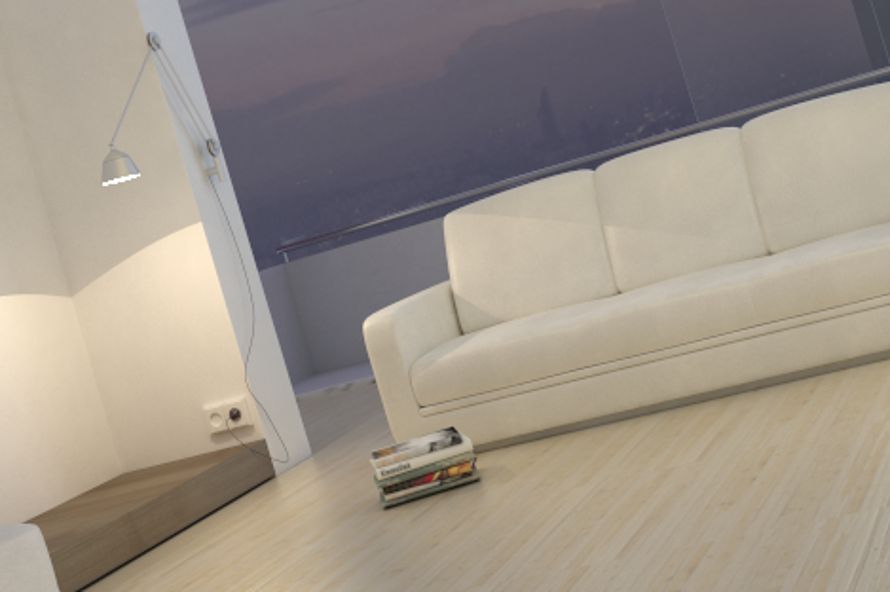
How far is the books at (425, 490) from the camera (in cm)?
548.8
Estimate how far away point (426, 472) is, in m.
5.48
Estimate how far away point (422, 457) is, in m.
5.47
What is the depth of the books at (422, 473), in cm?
548.7
